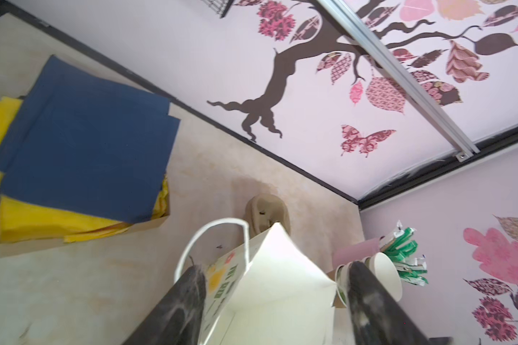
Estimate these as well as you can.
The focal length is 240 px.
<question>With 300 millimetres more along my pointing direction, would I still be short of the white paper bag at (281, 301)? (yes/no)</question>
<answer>no</answer>
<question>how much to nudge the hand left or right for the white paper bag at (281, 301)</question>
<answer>right: 12 millimetres</answer>
